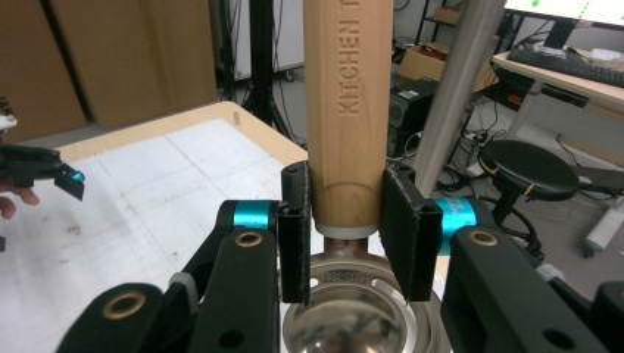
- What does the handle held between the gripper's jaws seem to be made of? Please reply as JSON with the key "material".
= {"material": "wood"}
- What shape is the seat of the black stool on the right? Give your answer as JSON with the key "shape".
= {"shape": "round"}
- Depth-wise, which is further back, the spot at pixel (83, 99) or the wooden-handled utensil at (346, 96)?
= spot at pixel (83, 99)
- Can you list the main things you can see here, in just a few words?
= Gripper, wooden-handled utensil, table, stool, keyboard, monitor, cardboard
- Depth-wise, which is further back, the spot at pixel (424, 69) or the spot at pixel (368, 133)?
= spot at pixel (424, 69)
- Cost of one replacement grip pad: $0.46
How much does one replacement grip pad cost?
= $0.46
